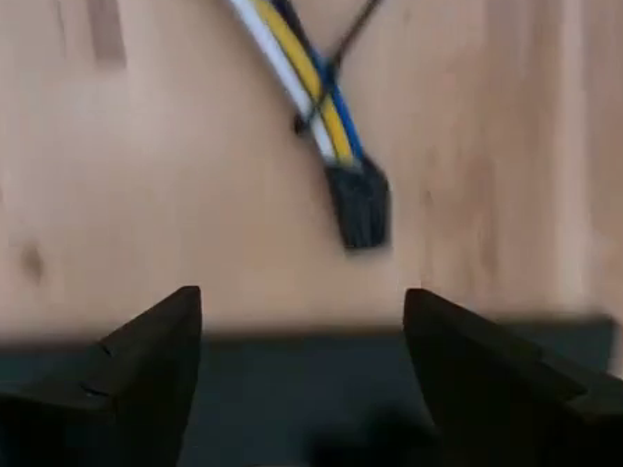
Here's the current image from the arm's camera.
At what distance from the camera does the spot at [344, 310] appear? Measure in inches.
6.7 in
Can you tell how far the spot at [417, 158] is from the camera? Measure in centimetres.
17.4 cm
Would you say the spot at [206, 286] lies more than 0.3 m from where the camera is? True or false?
False
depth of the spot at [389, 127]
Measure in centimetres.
16.9 cm
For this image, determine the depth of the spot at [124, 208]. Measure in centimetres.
14.1 cm
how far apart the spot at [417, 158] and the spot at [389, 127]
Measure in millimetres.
16 mm
